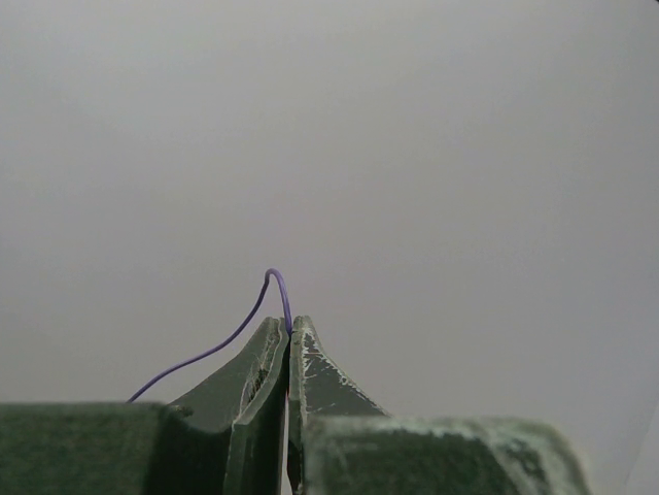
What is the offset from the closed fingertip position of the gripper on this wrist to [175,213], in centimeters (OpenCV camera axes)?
(-16.7, -6.5, 36.3)

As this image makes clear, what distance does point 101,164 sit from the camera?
483 mm

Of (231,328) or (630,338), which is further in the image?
(630,338)

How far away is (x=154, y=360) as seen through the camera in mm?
535

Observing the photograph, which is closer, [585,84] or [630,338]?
[585,84]

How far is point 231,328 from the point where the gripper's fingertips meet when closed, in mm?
422

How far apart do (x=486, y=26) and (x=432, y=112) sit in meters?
0.123

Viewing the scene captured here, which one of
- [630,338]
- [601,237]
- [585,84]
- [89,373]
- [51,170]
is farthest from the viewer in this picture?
[630,338]

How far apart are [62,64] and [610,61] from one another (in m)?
0.677

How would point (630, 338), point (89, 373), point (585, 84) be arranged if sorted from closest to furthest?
point (89, 373) < point (585, 84) < point (630, 338)

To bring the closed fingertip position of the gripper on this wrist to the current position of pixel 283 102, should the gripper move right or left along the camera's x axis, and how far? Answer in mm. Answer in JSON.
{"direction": "left", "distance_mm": 41}

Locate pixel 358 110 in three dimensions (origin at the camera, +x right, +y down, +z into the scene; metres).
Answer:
(0.035, -0.164, 0.534)

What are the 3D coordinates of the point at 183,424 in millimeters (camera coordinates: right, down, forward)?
(-13, 15, 38)

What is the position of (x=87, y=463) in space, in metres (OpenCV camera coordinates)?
(-0.017, 0.015, 0.029)

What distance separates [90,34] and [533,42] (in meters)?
0.527

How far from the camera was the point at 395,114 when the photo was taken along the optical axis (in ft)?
1.790

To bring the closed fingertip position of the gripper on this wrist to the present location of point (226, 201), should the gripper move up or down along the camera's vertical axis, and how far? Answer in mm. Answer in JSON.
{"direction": "up", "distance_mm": 80}

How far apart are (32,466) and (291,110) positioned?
1.703 feet

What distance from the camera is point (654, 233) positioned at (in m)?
0.677

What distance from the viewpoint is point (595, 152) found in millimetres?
624

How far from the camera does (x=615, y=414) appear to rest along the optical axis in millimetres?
719

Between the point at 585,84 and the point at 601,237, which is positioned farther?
the point at 601,237

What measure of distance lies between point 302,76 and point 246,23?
0.273ft

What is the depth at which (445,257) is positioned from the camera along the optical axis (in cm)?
60.0

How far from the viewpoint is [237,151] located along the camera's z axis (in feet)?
1.682

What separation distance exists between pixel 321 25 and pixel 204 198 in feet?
0.787

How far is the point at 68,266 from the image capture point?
0.495 m
